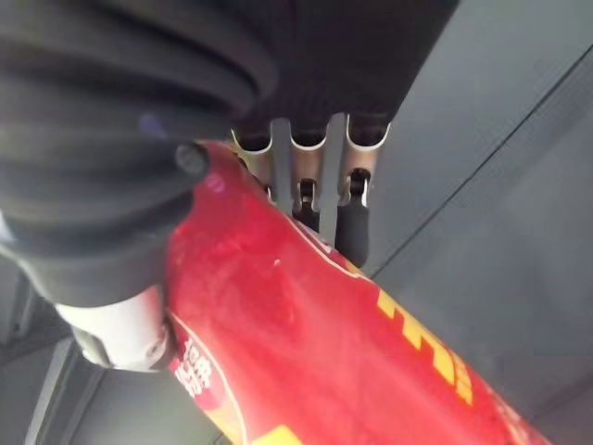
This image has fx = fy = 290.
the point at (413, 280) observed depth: 350 millimetres
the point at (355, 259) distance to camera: 148 millimetres
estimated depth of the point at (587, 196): 272 millimetres
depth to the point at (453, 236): 326 millimetres
